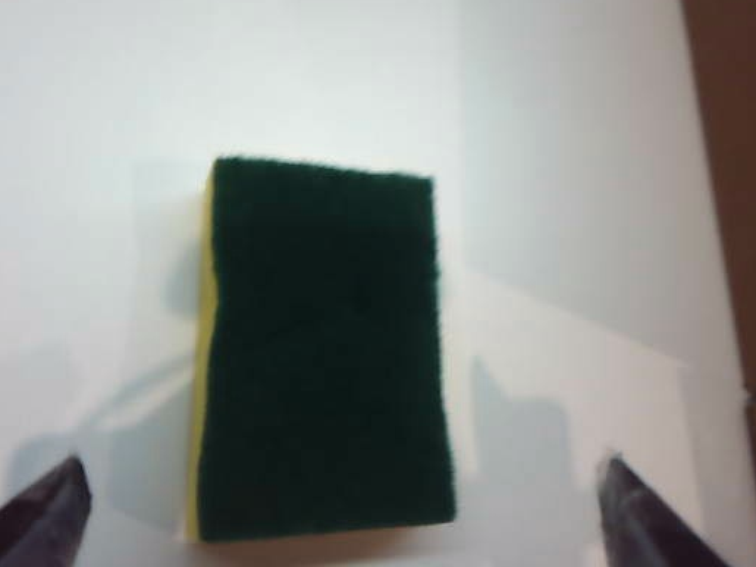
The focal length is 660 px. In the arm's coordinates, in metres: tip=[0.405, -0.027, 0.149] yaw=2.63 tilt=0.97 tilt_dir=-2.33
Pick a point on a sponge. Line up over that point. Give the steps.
Sponge: at (325, 356)
Spot straight below the gripper: (253, 494)
Gap right in the image: about 0.014 m
Gap up in the image: about 0.036 m
Image right, in the arm's axes = (cos(yaw), sin(yaw)) = (cos(2.63), sin(2.63)) = (-0.872, 0.490)
Image up, in the arm's axes = (-sin(yaw), cos(yaw)) = (-0.490, -0.872)
Move = gap right * image right + gap up * image up = 0.014 * (-0.872, 0.490) + 0.036 * (-0.490, -0.872) = (-0.030, -0.025) m
Target = tip + move = (0.405, -0.027) + (-0.030, -0.025) = (0.375, -0.052) m
Length of the move = sqrt((-0.030)^2 + (-0.025)^2) = 0.039 m
Lined up already (within 0.02 m)? 0.039 >= 0.02, so no
